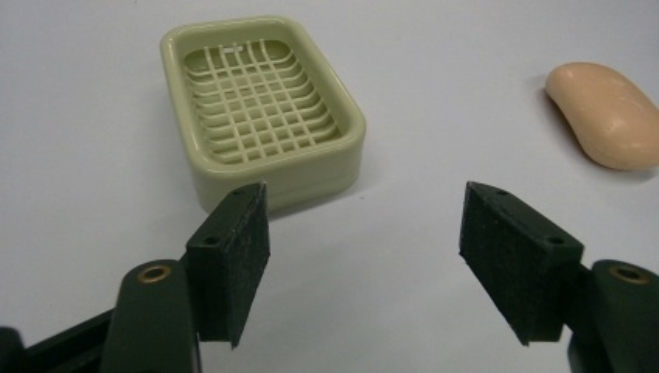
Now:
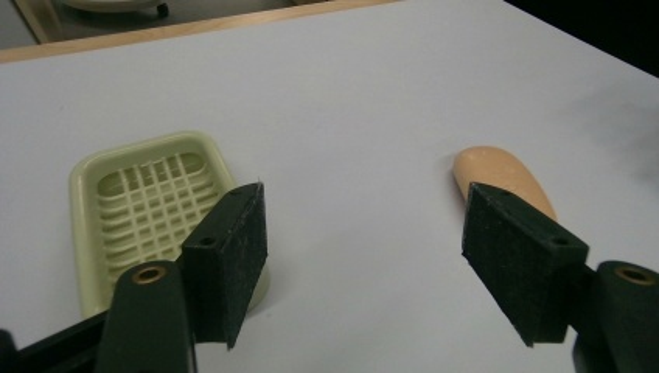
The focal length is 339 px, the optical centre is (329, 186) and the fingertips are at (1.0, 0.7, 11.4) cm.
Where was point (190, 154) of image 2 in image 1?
[275, 42]
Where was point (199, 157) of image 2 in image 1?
[286, 47]
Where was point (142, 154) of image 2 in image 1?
[227, 34]
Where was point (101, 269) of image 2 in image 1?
[207, 150]
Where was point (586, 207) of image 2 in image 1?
out of view
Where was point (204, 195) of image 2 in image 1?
[296, 89]
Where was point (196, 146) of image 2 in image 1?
[283, 34]
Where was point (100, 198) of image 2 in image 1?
[189, 74]
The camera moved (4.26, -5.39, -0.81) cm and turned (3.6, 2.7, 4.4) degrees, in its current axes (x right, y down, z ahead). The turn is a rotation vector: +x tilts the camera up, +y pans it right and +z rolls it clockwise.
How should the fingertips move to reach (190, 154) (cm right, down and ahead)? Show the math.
In image 1: (275, 42)
Lens distortion: small
Corrected for the turn = (275, 42) rotated by (-3.6, -2.7, -4.4) degrees = (250, 70)
Parallax in y = 70 − 154 = -84 px
Pixels from centre = 70 − 186 = -116 px
Depth = (focal length × move down − pixels from centre × move ahead) / parallax = (339 × (-5.39) − (-116) × (-0.81)) / (-84) = (-1827.21 − 93.96) / (-84) = -1921.17 / (-84) = 22.9 cm
Right of the camera = (x − centre x) × depth / focal length = (190 − 329) × 22.9 / 339 = -9.4 cm
Down from the camera = (y − centre y) × depth / focal length = (154 − 186) × 22.9 / 339 = -2.2 cm
Offset = (right, down, depth) − fingertips = (-9.4, -2.2, 22.9) − (1.0, 0.7, 11.4) = (-10.4, -2.9, 11.5) cm
If I closed now, would that point be between the fingertips? no
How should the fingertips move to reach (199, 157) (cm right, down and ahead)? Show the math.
In image 1: (286, 47)
Lens distortion: small
Corrected for the turn = (286, 47) rotated by (-3.6, -2.7, -4.4) degrees = (261, 75)
Parallax in y = 75 − 157 = -82 px
Pixels from centre = 75 − 186 = -111 px
Depth = (focal length × move down − pixels from centre × move ahead) / parallax = (339 × (-5.39) − (-111) × (-0.81)) / (-82) = (-1827.21 − 89.91) / (-82) = -1917.12 / (-82) = 23.4 cm
Right of the camera = (x − centre x) × depth / focal length = (199 − 329) × 23.4 / 339 = -9.0 cm
Down from the camera = (y − centre y) × depth / focal length = (157 − 186) × 23.4 / 339 = -2.0 cm
Offset = (right, down, depth) − fingertips = (-9.0, -2.0, 23.4) − (1.0, 0.7, 11.4) = (-10.0, -2.7, 12.0) cm
If I closed now, would that point be between the fingertips? no
